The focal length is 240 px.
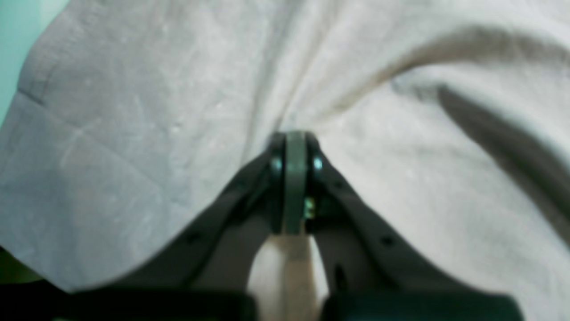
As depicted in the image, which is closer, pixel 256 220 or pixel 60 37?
pixel 256 220

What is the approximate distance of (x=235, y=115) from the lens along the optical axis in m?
0.13

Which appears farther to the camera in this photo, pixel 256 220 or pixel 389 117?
pixel 389 117

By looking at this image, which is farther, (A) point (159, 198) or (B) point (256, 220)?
(A) point (159, 198)

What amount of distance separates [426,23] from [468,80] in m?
0.04

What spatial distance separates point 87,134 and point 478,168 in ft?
0.69

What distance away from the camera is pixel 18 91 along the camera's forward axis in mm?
126

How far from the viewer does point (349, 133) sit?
129 mm

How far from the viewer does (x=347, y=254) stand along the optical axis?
2.91 inches

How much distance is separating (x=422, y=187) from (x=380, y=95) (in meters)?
0.05

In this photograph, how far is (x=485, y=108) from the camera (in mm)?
119

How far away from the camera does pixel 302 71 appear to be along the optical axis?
0.12m

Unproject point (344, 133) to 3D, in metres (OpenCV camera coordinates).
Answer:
(0.029, -0.016, 0.129)

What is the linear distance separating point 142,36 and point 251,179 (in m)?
0.10

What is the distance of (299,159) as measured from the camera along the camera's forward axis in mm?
99

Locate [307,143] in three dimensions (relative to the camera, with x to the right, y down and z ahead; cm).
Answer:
(0.8, -0.8, 10.7)

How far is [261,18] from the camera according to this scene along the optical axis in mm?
125

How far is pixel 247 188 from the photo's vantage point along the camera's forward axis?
3.36 inches

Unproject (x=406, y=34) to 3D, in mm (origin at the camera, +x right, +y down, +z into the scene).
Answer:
(59, -65, 121)

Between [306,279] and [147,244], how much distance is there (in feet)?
0.28

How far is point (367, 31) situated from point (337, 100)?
3.8cm
